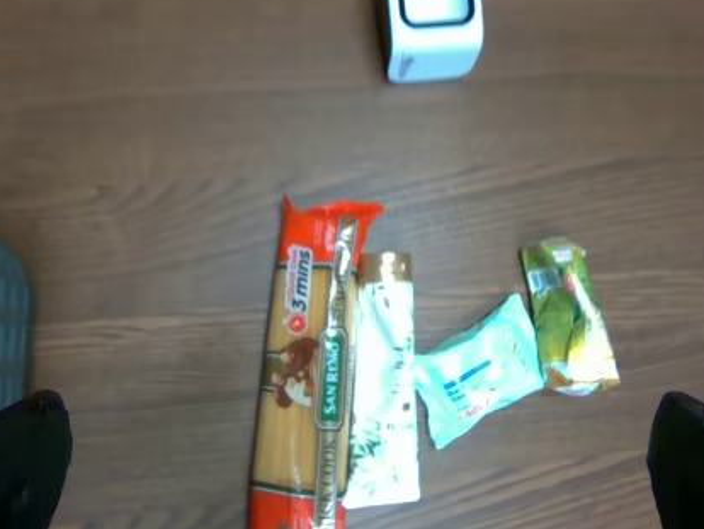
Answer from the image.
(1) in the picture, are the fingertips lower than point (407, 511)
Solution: No.
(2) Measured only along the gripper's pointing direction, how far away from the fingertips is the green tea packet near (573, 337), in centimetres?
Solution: 31.7cm.
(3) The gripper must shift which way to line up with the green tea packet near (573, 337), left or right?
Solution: Right.
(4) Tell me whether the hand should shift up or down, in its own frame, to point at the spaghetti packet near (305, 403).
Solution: Down.
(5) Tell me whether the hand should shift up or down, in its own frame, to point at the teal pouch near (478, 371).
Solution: Down.
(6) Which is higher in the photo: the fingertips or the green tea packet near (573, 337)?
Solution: The green tea packet near (573, 337).
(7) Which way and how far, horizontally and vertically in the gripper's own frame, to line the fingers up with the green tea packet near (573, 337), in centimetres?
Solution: Right: 19.4cm / down: 22.4cm.
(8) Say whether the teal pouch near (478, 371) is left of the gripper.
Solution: No.
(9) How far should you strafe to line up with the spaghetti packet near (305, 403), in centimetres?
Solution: Left: 3.6cm.
